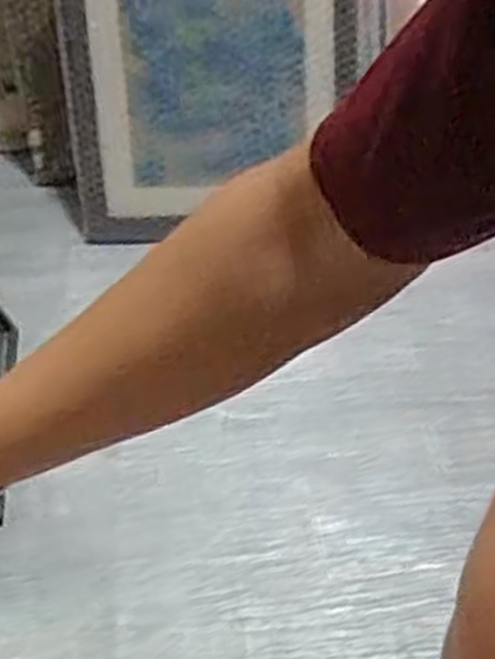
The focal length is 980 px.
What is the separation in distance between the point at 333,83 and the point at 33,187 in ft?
1.35

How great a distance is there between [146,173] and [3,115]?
26.0cm

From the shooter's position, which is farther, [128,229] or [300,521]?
[128,229]

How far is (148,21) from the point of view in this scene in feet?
3.69

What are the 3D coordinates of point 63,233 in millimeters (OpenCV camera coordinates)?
(-223, -115, 1243)

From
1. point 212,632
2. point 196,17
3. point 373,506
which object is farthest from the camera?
point 196,17

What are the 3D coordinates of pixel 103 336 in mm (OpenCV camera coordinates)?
(-67, 4, 466)

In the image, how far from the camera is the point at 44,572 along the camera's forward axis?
0.86 m

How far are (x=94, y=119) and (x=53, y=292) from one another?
0.20 metres

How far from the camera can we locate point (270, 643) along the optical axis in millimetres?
792

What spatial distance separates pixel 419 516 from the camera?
2.897ft

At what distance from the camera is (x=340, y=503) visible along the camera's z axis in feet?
2.94

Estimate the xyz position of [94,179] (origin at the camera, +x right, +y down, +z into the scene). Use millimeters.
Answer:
(-178, -174, 1194)

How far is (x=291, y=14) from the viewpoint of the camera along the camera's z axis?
1.13 m

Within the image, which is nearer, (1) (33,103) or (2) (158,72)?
(2) (158,72)

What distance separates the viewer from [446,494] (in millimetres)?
904

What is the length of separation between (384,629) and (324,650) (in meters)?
0.05

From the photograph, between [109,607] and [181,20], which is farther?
[181,20]

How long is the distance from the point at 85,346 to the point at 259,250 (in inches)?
3.87

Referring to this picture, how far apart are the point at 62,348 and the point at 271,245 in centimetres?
12.0

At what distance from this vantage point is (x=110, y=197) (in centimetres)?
119.4

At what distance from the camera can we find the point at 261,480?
0.92m

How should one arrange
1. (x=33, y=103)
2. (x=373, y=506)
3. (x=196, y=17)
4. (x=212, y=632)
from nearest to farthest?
(x=212, y=632), (x=373, y=506), (x=196, y=17), (x=33, y=103)
